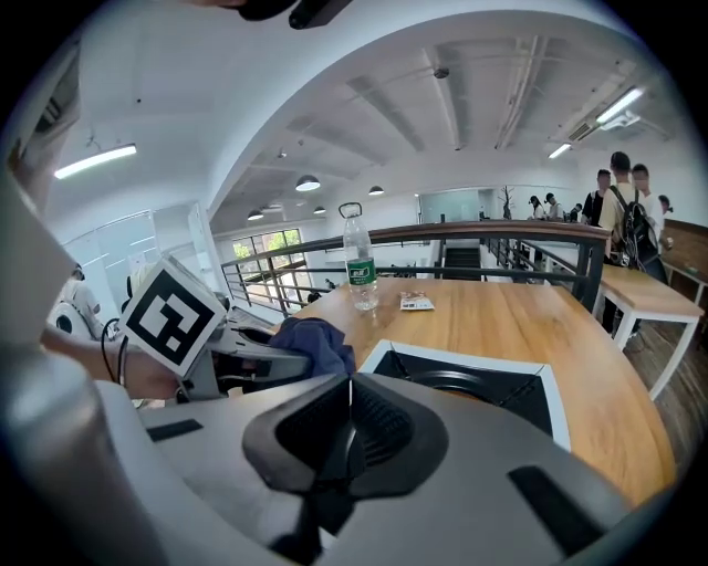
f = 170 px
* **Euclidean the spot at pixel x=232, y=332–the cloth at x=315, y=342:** 0.09 m
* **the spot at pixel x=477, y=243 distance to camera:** 4.35 m
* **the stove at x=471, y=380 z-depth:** 0.15 m
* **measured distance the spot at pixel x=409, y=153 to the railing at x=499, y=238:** 5.36 m
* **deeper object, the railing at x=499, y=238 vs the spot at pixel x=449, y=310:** The railing at x=499, y=238
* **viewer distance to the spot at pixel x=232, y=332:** 0.15 m
